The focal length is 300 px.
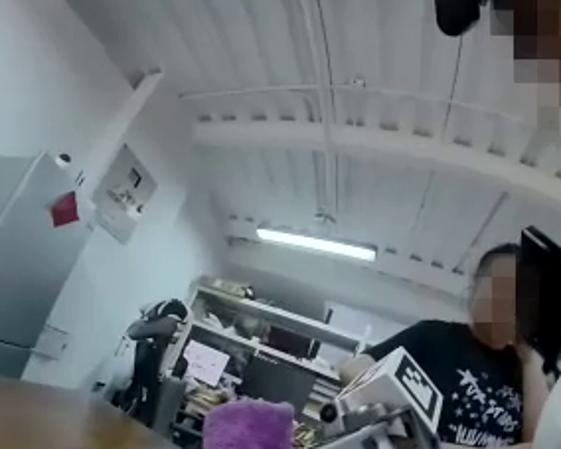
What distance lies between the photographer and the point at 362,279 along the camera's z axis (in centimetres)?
464.7

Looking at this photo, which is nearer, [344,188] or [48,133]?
[48,133]

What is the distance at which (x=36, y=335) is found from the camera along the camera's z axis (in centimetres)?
117.0

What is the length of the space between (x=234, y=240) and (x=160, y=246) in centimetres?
236.5

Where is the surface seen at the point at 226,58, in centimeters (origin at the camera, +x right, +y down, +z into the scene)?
(-36.7, -140.5, 253.4)

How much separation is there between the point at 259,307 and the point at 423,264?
2.301 m

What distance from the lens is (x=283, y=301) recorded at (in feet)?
16.571

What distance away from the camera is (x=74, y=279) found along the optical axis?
1.815 metres

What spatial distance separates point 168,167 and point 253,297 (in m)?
2.041

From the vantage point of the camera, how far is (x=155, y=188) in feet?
8.918

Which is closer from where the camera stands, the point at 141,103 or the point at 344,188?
the point at 141,103

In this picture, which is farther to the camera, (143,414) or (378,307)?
(378,307)

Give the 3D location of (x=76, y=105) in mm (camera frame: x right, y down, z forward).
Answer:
(-1456, -1037, 2019)

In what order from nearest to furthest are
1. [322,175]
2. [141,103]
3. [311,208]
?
[141,103], [322,175], [311,208]

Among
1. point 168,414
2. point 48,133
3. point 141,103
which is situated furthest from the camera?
point 141,103

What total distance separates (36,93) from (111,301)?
1.764 metres

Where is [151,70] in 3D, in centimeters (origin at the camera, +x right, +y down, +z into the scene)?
(-109.9, -154.4, 272.6)

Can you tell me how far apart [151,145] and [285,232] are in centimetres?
171.2

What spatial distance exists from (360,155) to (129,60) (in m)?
2.170

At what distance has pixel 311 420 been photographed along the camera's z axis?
260.1cm

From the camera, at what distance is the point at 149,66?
267.7cm

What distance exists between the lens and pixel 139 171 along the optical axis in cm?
247.3

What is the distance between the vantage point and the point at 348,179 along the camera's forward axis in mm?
3402
